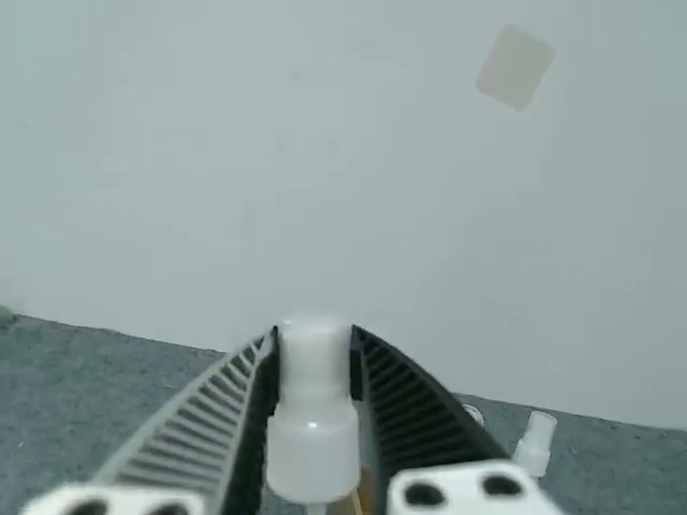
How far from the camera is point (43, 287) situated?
0.49m

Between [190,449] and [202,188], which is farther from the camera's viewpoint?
[202,188]

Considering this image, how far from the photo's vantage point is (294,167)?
44.2cm

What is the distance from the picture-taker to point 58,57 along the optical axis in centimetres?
39.6

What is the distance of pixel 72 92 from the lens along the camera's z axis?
0.41m

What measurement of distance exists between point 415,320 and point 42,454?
1.162 ft

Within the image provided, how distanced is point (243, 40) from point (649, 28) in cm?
33.2

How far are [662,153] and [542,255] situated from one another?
13.5 cm

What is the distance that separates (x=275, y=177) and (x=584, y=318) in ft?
1.18

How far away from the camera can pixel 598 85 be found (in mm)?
409

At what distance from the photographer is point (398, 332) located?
53.3 centimetres

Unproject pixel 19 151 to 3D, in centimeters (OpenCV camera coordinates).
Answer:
(-28.6, -9.9, 43.1)

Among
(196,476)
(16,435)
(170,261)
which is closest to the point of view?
(196,476)

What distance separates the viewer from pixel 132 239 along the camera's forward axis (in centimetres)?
47.7

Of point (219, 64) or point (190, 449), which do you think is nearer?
point (190, 449)

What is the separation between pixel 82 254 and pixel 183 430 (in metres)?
0.45

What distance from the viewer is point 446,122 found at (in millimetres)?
425

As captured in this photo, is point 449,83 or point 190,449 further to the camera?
point 449,83

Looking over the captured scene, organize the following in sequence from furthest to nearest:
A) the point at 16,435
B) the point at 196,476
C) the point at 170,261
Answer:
the point at 170,261 → the point at 16,435 → the point at 196,476

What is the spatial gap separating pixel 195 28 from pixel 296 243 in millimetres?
205

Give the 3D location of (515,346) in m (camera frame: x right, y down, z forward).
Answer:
(0.196, 0.094, 0.547)

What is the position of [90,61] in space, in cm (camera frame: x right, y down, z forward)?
(-20.6, -16.5, 39.9)

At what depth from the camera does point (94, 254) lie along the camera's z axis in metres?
0.48
